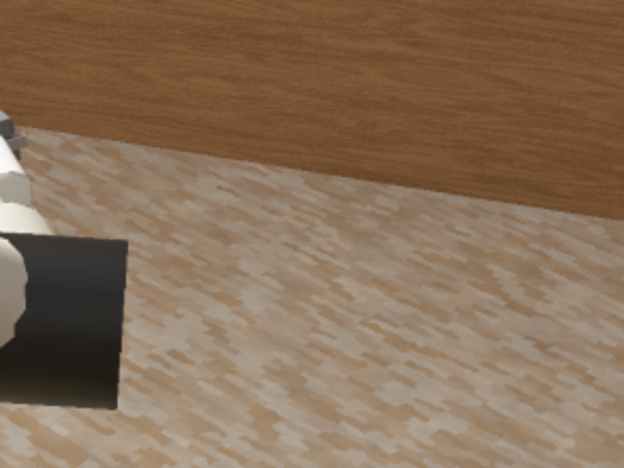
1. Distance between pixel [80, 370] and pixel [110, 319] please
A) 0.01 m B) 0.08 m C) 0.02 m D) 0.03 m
D) 0.03 m
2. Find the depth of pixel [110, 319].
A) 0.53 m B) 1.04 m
B) 1.04 m
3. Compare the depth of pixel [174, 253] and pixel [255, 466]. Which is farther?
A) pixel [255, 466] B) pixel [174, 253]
B) pixel [174, 253]
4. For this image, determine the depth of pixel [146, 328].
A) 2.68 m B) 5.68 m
A) 2.68 m
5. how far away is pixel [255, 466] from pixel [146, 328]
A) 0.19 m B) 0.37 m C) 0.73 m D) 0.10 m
B) 0.37 m
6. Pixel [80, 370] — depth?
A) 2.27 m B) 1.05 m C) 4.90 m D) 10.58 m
B) 1.05 m
